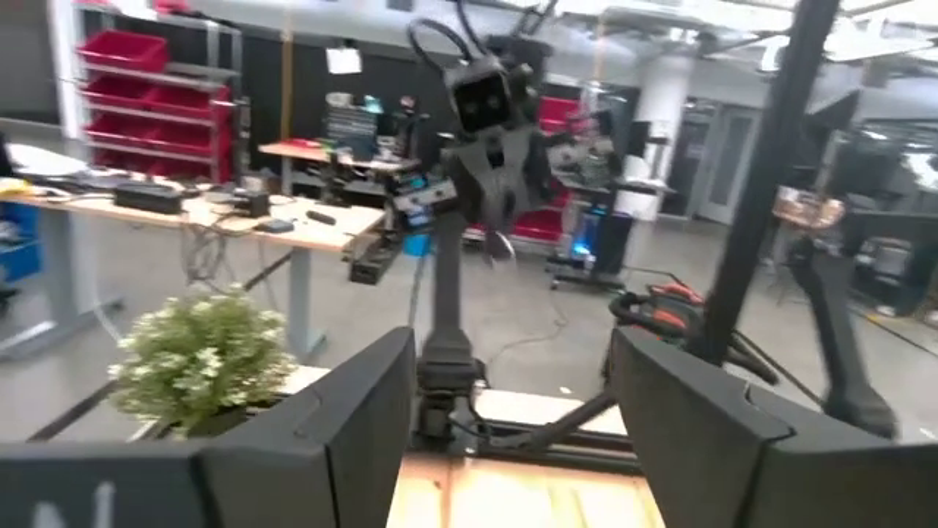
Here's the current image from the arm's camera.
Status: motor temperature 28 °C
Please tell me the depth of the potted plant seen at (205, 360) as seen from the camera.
53.5 cm
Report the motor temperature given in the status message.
The motor temperature is 28 °C.
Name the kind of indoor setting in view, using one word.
Workshop
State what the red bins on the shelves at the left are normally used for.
They are normally used for storing and sorting parts or supplies.
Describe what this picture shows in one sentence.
A wrist camera looks out between two dark gripper fingers at a workshop with robotic equipment, a plant with small white flowers, cluttered tables and shelves of red bins.
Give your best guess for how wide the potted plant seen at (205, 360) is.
14.6 cm
